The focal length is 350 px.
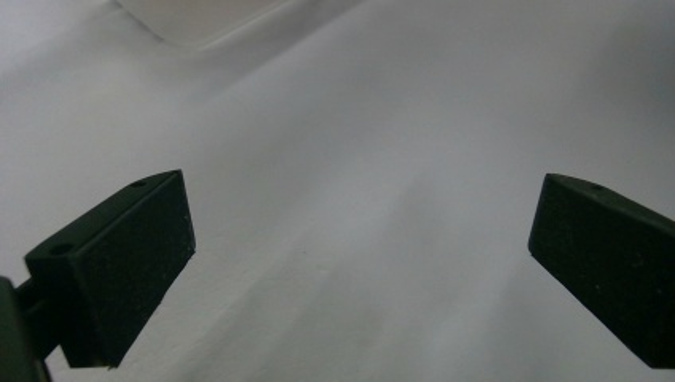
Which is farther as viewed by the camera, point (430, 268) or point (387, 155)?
point (387, 155)

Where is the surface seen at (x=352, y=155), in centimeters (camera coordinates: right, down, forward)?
(0.7, -1.8, 16.9)

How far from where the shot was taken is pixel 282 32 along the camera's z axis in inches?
8.35

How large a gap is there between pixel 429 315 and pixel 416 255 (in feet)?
0.080

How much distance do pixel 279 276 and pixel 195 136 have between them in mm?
84

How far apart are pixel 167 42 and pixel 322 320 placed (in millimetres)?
184

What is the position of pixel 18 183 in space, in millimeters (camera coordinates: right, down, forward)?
(-145, -3, 155)

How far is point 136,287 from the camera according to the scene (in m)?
0.071

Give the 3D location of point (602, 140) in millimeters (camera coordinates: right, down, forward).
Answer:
(139, -26, 180)

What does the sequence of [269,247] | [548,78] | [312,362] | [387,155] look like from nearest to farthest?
[312,362] < [269,247] < [387,155] < [548,78]

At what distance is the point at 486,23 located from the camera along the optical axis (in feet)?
0.733

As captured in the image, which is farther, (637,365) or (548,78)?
(548,78)

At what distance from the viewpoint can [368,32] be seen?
215 millimetres

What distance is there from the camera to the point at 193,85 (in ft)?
0.618

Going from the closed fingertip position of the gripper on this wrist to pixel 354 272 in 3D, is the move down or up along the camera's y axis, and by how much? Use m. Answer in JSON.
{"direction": "down", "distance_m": 0.031}

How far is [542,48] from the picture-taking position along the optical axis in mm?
214

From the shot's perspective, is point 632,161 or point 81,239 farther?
point 632,161

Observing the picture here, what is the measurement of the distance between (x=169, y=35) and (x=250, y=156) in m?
0.106

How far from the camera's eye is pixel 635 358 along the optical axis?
12.8 cm

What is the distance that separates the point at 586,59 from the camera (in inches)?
8.31

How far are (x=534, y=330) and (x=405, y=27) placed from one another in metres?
0.182

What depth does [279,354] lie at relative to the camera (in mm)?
125

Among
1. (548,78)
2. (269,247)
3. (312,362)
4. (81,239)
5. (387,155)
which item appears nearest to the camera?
(81,239)

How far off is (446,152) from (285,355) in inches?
4.63

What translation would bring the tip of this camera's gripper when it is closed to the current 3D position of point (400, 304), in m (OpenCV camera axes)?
(0.015, 0.042, 0.023)

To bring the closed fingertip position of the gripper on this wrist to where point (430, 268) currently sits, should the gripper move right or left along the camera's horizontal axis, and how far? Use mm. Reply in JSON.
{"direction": "right", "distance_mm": 28}

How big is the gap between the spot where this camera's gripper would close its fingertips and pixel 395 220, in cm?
4.5
